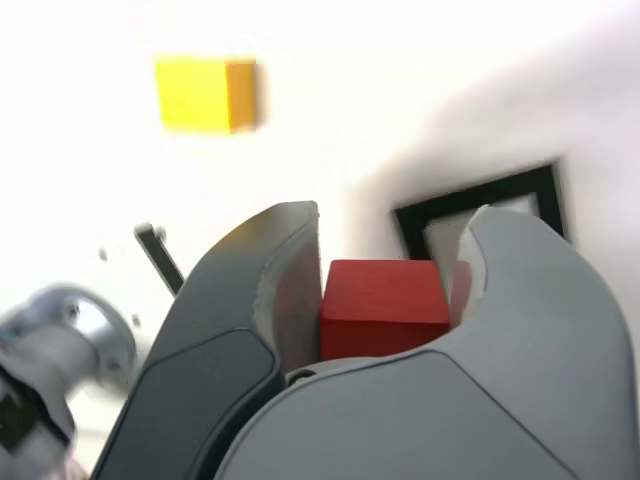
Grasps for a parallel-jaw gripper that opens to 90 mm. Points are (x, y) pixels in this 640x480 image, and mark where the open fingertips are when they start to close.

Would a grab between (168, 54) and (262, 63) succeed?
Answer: Yes

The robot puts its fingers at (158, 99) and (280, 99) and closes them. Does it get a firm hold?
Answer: Yes

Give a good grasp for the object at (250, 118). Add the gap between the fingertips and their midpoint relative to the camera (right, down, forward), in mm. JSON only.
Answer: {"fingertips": [[212, 138], [249, 44]], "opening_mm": 60, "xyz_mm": [-51, -85, 227]}

